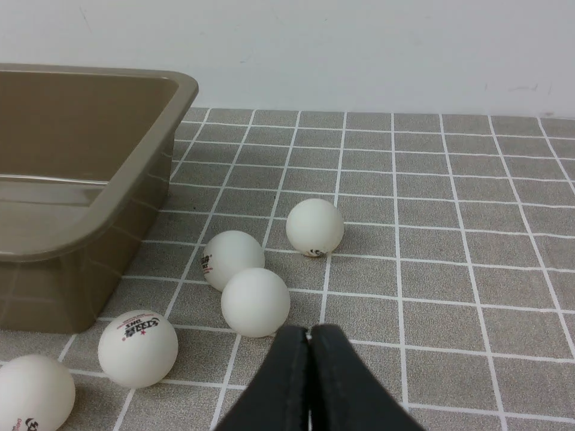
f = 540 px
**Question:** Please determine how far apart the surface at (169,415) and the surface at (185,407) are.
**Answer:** Approximately 0.9 cm

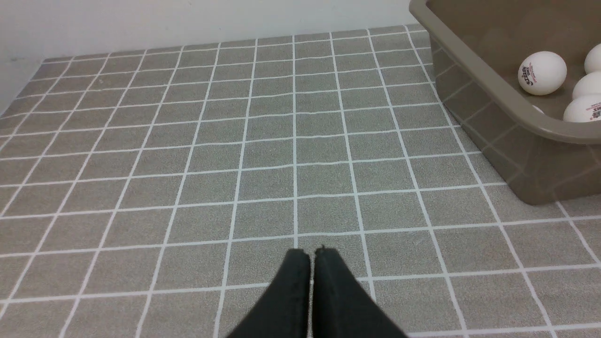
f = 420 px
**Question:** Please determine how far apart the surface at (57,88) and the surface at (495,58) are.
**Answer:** Approximately 47.2 cm

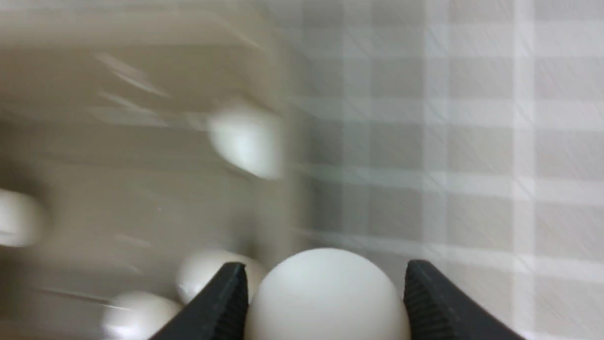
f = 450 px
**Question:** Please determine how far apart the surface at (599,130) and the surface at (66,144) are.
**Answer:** Approximately 35.0 cm

